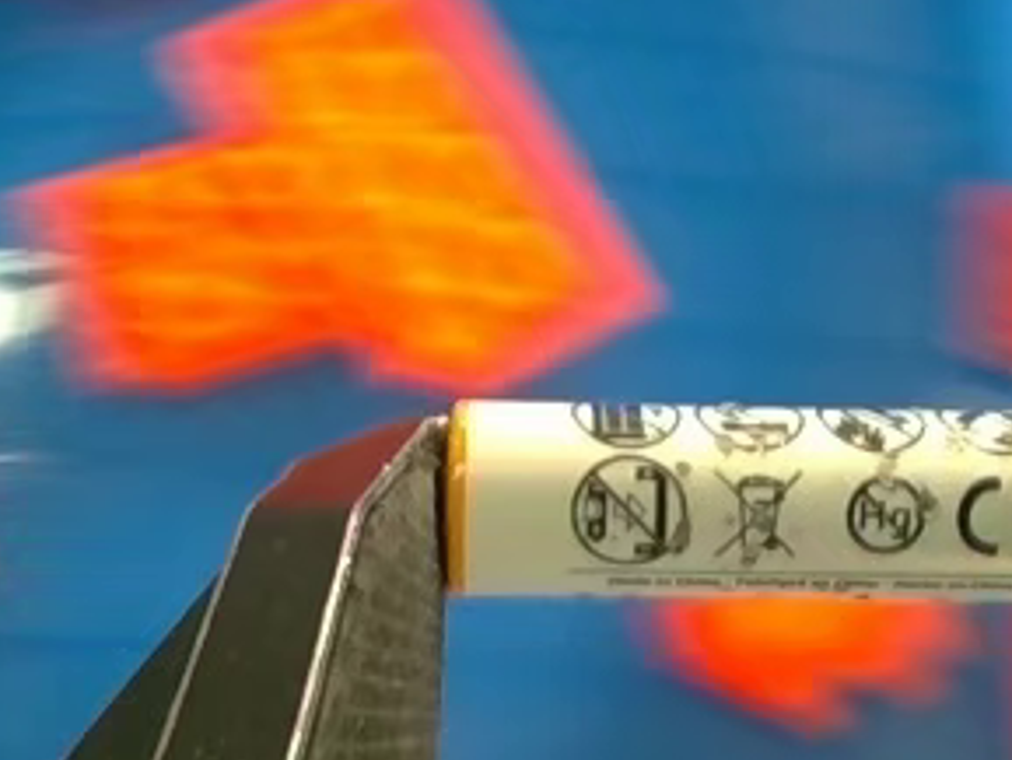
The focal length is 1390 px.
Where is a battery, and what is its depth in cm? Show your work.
Pixel: (786, 502)
Endpoints: (787, 595), (788, 406)
Size in pixels = √((788 − 787)² + (595 − 406)²) = 189 px
Actual size ≈ 1.3 cm
Depth = focal length × actual size / size in pixels = 1390 × 1.3 / 189 = 9.6 cm
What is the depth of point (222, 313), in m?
0.180
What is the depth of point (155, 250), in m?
0.181
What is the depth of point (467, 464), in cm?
9.5
